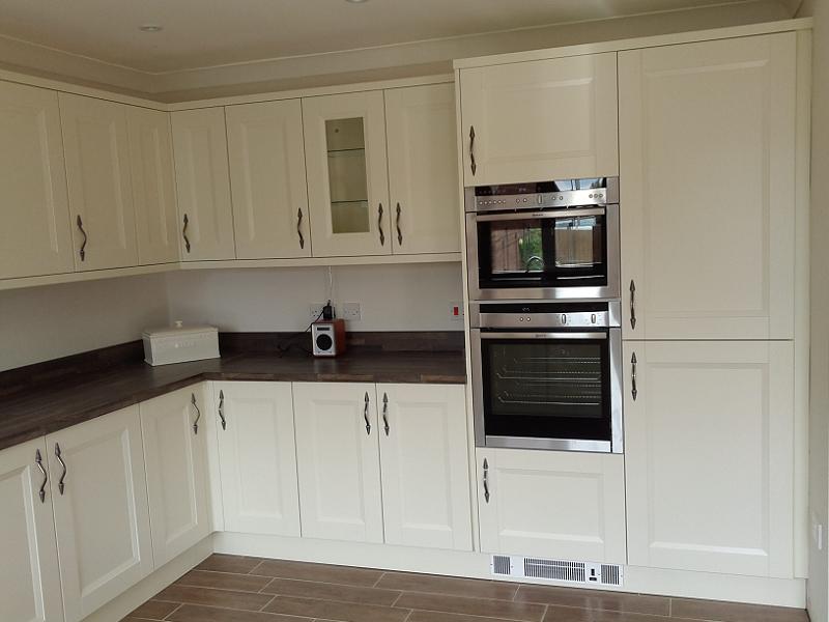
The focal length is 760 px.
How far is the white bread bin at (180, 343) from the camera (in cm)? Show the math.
Opposite edges: (143, 349), (219, 339)
Real size: about 39.0 cm
Size in pixels = sqrt((219 - 143)^2 + (349 - 339)^2) = 77 px
Distance = focal length * real size / size in pixels = 760 * 39.0 / 77 = 384.9 cm
